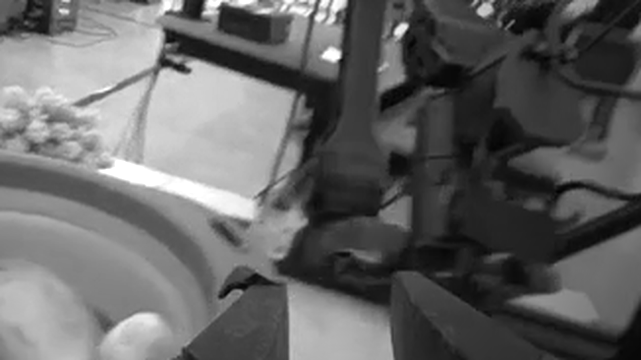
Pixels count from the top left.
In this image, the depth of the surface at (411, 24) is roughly twenty inches.
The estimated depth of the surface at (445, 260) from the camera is eighteen inches.
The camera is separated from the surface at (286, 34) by forty-eight inches.
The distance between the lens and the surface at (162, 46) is forty-nine inches.
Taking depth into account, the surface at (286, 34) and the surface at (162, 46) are ten inches apart.
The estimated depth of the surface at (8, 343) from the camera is nine inches.
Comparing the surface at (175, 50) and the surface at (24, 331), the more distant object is the surface at (175, 50).
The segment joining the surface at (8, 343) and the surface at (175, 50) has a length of forty-one inches.
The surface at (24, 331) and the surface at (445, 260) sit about twelve inches from each other.
